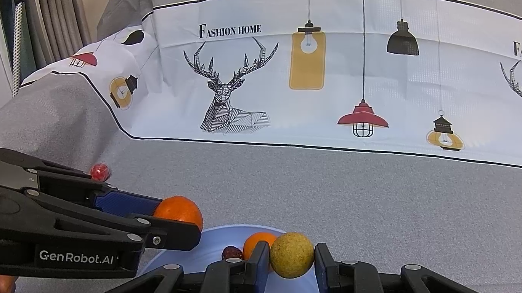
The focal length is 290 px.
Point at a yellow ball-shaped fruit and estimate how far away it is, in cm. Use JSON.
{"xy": [291, 252], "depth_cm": 13.7}
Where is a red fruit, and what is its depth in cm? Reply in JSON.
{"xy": [101, 172], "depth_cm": 37.6}
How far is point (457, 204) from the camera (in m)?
0.310
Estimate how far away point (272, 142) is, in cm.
43.2
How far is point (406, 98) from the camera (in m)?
0.441
